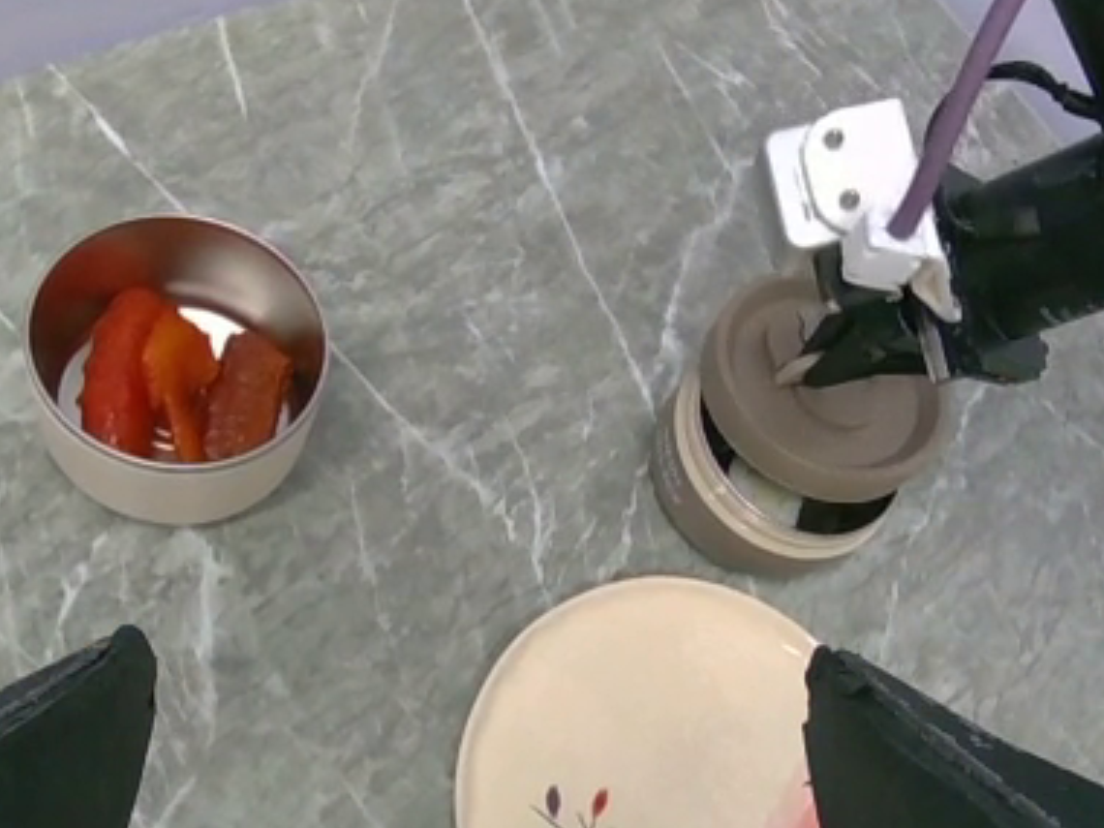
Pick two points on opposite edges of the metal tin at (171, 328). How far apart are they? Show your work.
Real size ~ 12.7 cm
Opposite edges: (148, 216), (212, 520)
Apparent size = sqrt((212 - 148)**2 + (520 - 216)**2) = 311 px
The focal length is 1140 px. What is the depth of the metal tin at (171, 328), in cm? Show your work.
Depth = focal length * real size / apparent size = 1140 * 12.7 / 311 = 46.6 cm
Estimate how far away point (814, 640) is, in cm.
53.3
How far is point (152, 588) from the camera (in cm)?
46.8
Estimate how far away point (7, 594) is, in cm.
44.9
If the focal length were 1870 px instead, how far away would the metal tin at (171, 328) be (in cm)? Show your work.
Depth = focal length * real size / apparent size = 1870 * 12.7 / 311 = 76.4 cm
